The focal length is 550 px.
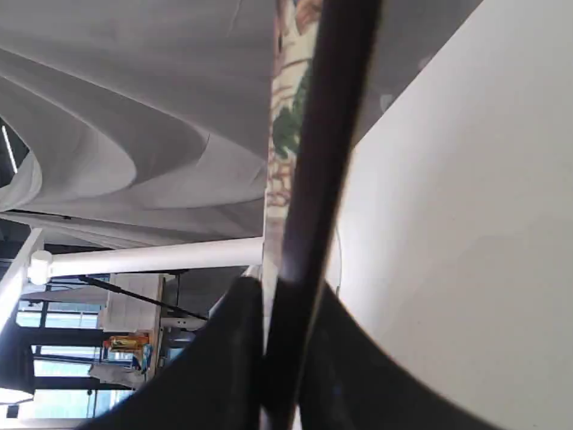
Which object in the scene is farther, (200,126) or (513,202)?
(200,126)

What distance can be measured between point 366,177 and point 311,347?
47.2 cm

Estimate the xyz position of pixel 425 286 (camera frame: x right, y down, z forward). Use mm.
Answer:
(109, 55, 434)

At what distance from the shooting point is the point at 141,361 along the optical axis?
113.99 inches

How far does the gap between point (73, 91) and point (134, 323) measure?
54.18 inches

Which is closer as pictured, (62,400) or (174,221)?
(174,221)

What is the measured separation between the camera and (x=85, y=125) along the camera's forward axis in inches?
78.45

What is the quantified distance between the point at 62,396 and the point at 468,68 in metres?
4.89

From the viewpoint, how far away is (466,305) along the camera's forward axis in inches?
15.14

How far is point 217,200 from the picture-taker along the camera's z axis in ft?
8.21

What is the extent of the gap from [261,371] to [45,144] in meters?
2.16

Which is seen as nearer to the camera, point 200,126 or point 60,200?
point 200,126

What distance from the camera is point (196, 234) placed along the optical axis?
2780 mm

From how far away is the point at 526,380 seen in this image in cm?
32.7

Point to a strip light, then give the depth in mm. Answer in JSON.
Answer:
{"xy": [9, 149], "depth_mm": 5630}

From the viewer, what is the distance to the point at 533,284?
324 millimetres

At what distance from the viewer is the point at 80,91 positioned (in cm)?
184.9

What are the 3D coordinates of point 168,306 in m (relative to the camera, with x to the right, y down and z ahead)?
(-0.555, 0.427, 2.595)
